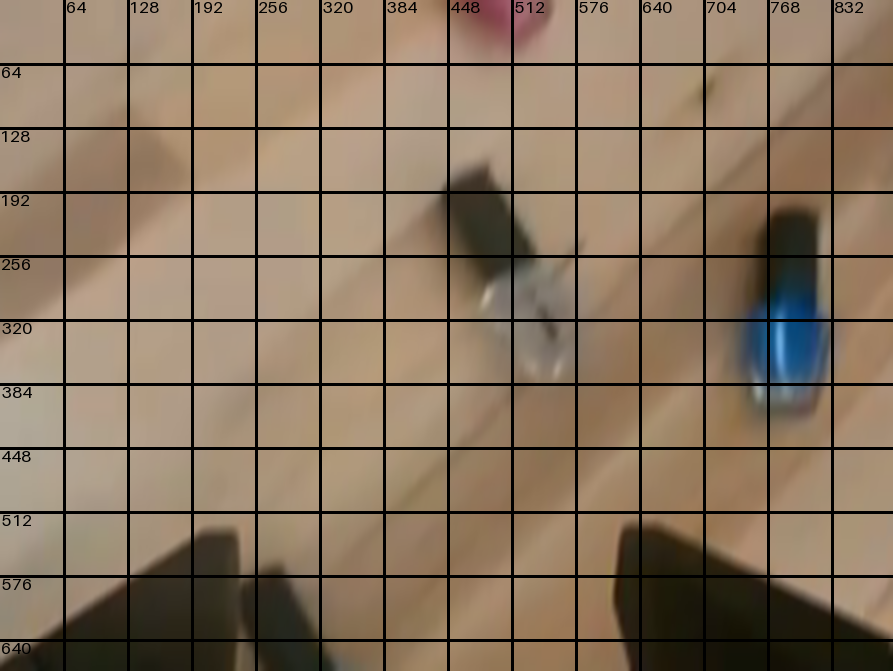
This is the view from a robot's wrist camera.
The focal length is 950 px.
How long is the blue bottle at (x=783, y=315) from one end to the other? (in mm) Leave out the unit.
62
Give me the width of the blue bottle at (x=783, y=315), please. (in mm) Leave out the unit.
20
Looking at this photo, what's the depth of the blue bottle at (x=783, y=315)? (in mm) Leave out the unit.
273
